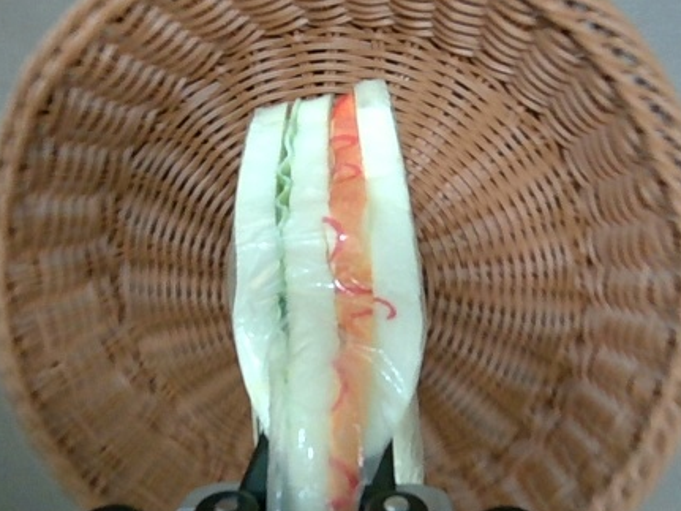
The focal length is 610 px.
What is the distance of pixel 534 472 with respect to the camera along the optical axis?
26.6 cm

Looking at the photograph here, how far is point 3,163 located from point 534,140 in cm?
21.7

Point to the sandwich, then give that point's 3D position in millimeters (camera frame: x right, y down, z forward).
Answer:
(329,331), at (-2, 18, 144)

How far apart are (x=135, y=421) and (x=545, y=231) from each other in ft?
0.683

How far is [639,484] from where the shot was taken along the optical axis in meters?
0.232

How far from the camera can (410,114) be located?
0.265 m

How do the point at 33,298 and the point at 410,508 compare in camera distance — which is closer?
the point at 410,508

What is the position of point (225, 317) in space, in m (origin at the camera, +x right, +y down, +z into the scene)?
(-0.053, 0.029, 0.290)

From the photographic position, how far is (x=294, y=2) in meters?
0.250

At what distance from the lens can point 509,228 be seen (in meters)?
0.264

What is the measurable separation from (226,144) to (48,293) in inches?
4.01

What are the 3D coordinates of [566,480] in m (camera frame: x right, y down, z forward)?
(0.096, 0.095, 0.254)

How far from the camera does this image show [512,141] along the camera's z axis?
259 mm

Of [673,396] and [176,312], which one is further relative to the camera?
[176,312]

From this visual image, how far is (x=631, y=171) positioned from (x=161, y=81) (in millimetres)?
196

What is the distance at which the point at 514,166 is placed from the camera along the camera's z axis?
0.851 ft

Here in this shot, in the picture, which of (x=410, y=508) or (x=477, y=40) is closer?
(x=410, y=508)

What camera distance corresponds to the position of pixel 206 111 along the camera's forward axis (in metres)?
0.279
